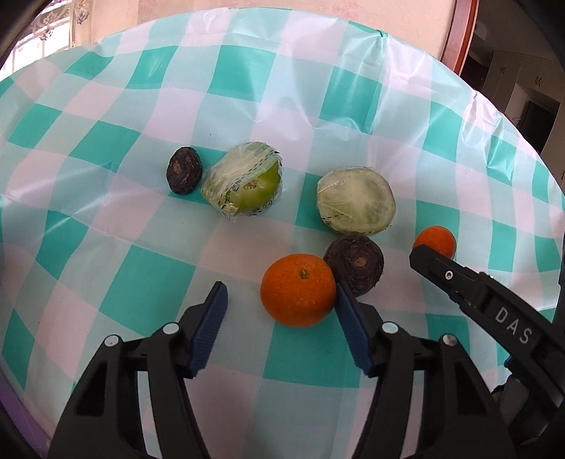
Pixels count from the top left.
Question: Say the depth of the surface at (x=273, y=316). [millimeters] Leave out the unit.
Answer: 112

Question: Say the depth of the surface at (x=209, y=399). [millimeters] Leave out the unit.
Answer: 85

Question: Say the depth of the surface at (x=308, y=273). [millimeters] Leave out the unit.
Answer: 108

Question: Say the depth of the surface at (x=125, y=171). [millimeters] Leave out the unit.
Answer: 149

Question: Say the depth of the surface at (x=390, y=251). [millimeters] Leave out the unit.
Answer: 167

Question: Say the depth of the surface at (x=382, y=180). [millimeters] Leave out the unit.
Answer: 156

